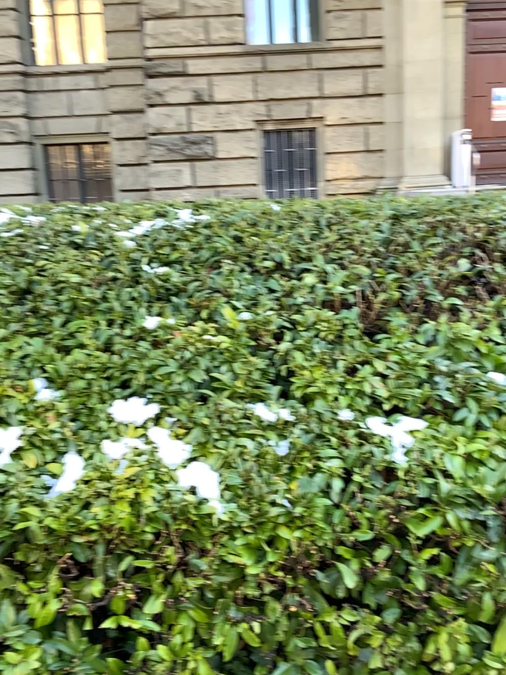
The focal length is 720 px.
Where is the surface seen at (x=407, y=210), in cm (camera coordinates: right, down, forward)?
(71, -58, 324)

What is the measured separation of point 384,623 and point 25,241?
81.4 inches

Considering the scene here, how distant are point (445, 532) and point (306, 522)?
0.39 meters

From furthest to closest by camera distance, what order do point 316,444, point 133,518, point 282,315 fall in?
1. point 282,315
2. point 316,444
3. point 133,518

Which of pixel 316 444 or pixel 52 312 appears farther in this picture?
pixel 52 312

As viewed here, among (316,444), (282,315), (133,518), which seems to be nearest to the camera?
(133,518)

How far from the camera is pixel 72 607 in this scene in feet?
6.74

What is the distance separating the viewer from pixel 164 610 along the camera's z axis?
2035mm

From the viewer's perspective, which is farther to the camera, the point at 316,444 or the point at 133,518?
the point at 316,444

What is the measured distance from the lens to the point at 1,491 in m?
2.09

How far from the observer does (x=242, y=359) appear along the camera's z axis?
243 centimetres

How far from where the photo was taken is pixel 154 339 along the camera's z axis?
253cm

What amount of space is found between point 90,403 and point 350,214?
1.54m

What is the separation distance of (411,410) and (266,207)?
1517 mm

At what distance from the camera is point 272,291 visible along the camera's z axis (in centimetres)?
274

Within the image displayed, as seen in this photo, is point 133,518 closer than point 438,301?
Yes

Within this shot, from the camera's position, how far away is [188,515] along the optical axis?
6.62ft

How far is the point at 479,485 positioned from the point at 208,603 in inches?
33.6

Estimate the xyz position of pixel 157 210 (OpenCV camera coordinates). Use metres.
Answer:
(-0.46, -0.62, 3.49)

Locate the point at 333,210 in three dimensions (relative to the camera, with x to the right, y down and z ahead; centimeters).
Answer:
(37, -58, 329)

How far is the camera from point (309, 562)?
6.83ft

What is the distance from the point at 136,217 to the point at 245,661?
2.05 meters

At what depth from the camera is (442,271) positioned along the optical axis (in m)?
2.75
